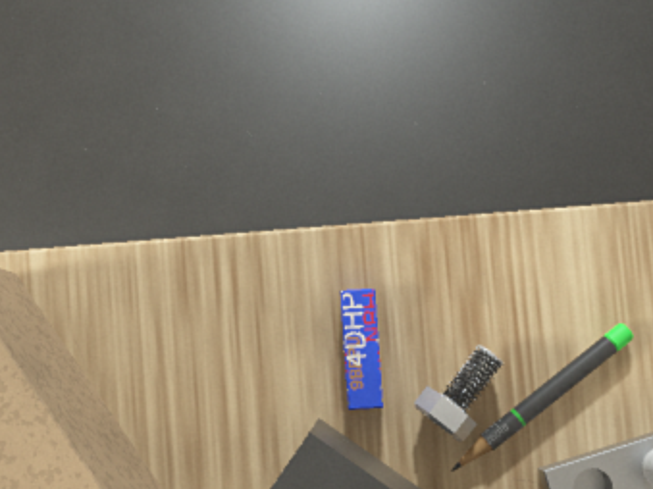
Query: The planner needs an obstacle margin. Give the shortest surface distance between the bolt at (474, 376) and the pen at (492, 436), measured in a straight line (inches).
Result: ~0.3 inches
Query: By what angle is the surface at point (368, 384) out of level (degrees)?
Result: ~1°
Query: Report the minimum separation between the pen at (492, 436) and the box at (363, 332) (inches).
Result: ~1.7 inches
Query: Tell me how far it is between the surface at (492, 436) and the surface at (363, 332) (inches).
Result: ~3.0 inches
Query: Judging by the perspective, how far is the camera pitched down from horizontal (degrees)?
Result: ~81°
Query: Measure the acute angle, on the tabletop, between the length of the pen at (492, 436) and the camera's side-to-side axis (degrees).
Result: ~38°
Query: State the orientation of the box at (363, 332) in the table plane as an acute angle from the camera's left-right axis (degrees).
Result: ~86°
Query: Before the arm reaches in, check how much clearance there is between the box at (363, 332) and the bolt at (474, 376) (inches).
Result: ~0.6 inches
